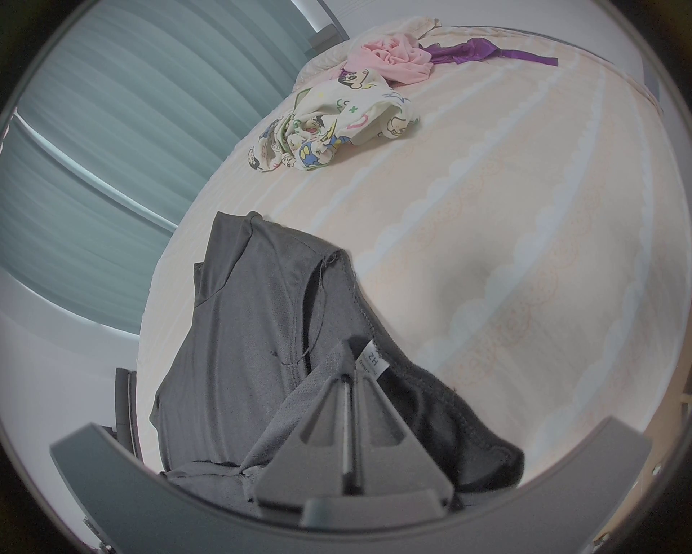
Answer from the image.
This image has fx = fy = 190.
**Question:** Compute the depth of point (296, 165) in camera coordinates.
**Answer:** 0.241 meters

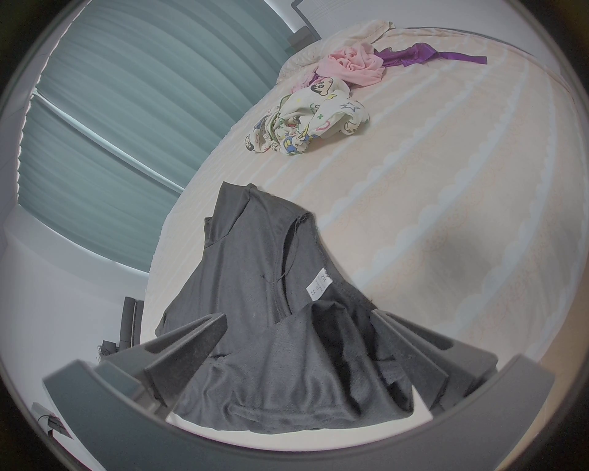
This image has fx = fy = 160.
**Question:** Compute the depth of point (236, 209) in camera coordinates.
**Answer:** 0.290 meters

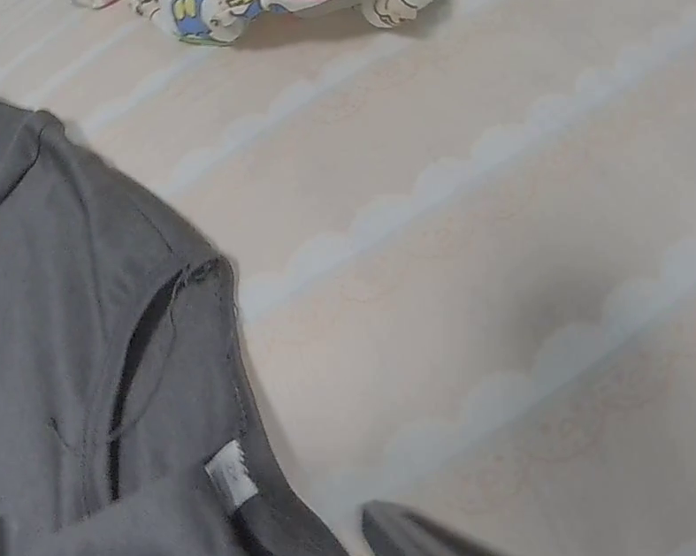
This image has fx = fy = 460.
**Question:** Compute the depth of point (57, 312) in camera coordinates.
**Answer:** 0.177 meters

